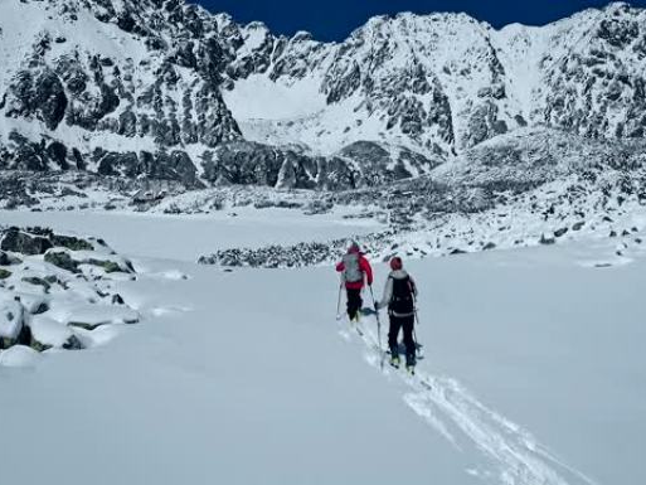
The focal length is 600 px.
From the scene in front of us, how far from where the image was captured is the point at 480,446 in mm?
6801

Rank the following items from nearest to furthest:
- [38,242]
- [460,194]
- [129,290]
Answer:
[129,290] < [38,242] < [460,194]

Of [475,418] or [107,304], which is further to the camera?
[107,304]

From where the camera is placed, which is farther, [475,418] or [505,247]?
[505,247]

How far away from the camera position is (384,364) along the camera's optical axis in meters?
10.4

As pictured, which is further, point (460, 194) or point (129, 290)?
point (460, 194)

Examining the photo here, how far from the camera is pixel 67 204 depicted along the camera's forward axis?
240ft

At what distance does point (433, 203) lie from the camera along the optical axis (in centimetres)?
6529

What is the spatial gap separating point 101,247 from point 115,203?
55197mm

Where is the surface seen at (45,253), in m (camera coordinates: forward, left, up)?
(17.69, 8.06, -0.33)

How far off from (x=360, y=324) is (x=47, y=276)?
744cm

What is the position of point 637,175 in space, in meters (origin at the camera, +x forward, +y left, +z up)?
(23.98, -12.64, 2.68)

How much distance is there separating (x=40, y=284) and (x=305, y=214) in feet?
149

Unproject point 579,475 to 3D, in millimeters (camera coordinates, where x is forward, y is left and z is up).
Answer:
(6102, -2620, -2375)

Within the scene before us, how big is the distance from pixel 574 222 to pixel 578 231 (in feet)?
2.24

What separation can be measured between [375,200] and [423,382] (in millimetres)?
62390

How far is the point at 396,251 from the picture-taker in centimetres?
2685

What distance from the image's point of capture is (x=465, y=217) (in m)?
32.5

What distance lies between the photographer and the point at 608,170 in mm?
29222

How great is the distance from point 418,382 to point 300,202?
2310 inches

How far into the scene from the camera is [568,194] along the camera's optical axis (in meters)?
26.2

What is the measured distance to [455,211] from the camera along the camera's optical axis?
187 feet

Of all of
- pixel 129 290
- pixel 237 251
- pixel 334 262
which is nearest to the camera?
pixel 129 290
